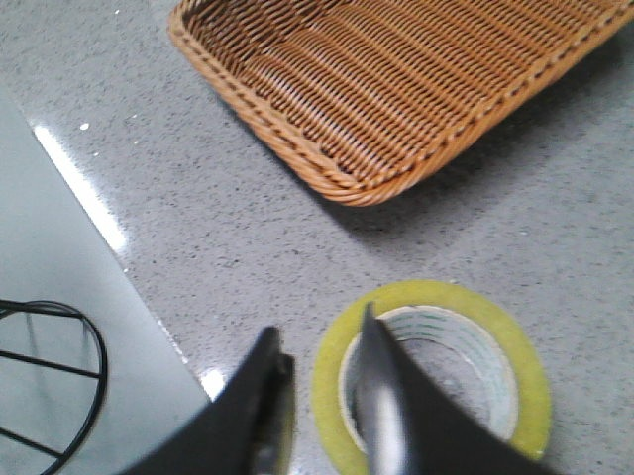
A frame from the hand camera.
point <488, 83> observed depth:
14.7 inches
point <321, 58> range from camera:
16.0 inches
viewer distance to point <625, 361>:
10.7 inches
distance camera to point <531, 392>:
8.9 inches
